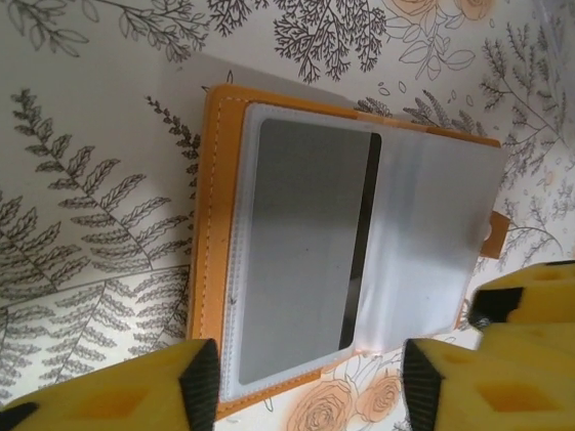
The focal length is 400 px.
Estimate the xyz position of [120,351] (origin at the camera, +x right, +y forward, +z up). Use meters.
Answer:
(-0.050, 0.122, -0.041)

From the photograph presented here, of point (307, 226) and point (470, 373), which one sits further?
point (307, 226)

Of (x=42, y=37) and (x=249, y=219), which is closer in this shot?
(x=42, y=37)

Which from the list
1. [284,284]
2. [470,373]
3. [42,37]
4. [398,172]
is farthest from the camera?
[398,172]

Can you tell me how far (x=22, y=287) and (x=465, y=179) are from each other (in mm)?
165

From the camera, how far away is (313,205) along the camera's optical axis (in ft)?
0.44

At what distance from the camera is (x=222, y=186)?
11.2 cm

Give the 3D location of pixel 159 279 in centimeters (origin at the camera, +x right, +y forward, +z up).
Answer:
(-3.9, 12.3, -2.0)

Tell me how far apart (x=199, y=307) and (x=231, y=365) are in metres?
0.02

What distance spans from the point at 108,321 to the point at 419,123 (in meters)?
0.14

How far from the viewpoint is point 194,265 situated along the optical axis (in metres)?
0.11

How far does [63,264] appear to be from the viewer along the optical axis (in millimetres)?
108

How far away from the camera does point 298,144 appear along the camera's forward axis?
4.90 inches

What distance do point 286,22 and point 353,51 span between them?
0.03 meters

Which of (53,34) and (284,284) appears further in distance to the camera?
(284,284)

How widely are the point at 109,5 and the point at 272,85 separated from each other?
50 mm

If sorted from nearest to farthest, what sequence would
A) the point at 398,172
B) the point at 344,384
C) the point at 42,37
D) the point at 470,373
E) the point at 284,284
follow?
the point at 470,373
the point at 42,37
the point at 284,284
the point at 398,172
the point at 344,384

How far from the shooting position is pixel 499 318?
0.455 ft

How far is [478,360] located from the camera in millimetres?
74

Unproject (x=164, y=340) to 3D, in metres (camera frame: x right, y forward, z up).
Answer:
(-0.039, 0.129, -0.040)

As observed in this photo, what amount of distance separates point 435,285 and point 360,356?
0.05m

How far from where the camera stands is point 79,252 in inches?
4.30

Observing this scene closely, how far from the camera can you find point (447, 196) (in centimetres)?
17.0
